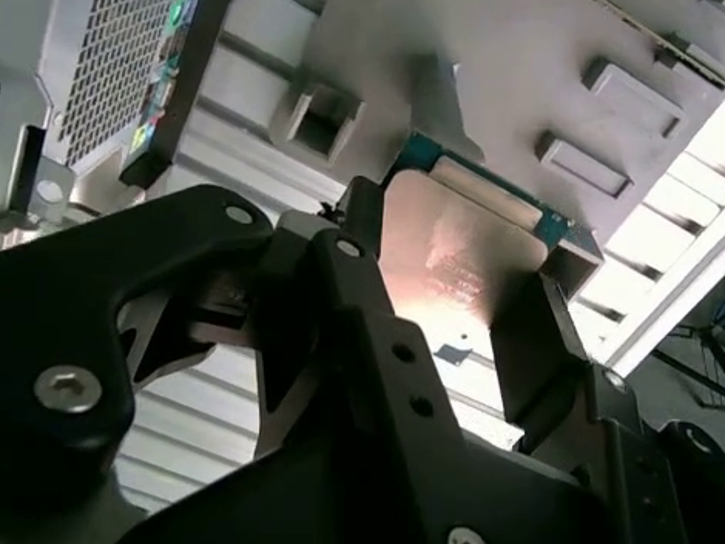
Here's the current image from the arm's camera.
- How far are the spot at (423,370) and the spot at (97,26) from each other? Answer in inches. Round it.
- Around 8in.
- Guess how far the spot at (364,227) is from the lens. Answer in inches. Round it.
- Around 5in.
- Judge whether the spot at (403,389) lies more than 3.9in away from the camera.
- No.
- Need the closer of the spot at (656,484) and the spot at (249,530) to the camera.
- The spot at (249,530).
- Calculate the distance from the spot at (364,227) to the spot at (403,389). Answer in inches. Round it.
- Around 2in.
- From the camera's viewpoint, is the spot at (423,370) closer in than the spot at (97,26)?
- Yes.
